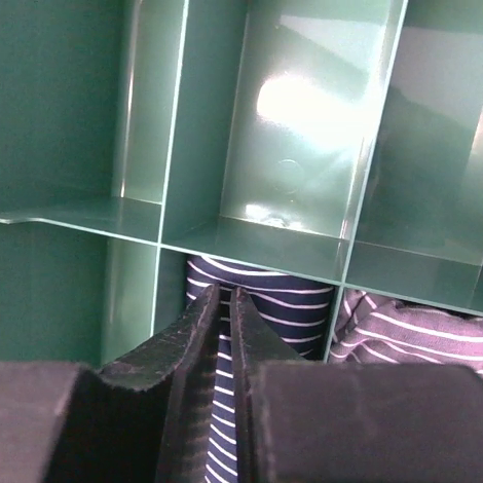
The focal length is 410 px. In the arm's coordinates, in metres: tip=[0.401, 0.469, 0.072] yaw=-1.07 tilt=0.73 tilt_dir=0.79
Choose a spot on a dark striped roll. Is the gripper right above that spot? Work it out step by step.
Dark striped roll: at (291, 303)
Where the gripper would land: (224, 294)
Error right in the picture ≈ 0.026 m
Error up in the picture ≈ 0.001 m
Picture right, in the arm's axes = (cos(yaw), sin(yaw)) = (cos(-1.07), sin(-1.07)) = (0.480, -0.877)
Picture up, in the arm's axes = (-sin(yaw), cos(yaw)) = (0.877, 0.480)
Move = error right × picture right + error up × picture up = 0.026 × (0.480, -0.877) + 0.001 × (0.877, 0.480) = (0.013, -0.022) m
Target = tip + move = (0.401, 0.469) + (0.013, -0.022) = (0.414, 0.447) m
Distance to move = √(0.013² + (-0.022)²) = 0.026 m
Lined up (within 0.02 m)? 0.026 ≥ 0.02, so no
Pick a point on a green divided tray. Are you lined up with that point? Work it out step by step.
Green divided tray: at (113, 120)
Where the gripper would land: (224, 294)
Error right in the picture ≈ -0.066 m
Error up in the picture ≈ 0.068 m
Picture right, in the arm's axes = (cos(yaw), sin(yaw)) = (cos(-1.07), sin(-1.07)) = (0.480, -0.877)
Picture up, in the arm's axes = (-sin(yaw), cos(yaw)) = (0.877, 0.480)
Move = error right × picture right + error up × picture up = -0.066 × (0.480, -0.877) + 0.068 × (0.877, 0.480) = (0.028, 0.091) m
Target = tip + move = (0.401, 0.469) + (0.028, 0.091) = (0.429, 0.560) m
Distance to move = √(0.028² + 0.091²) = 0.095 m
Lined up (within 0.02 m)? 0.095 ≥ 0.02, so no
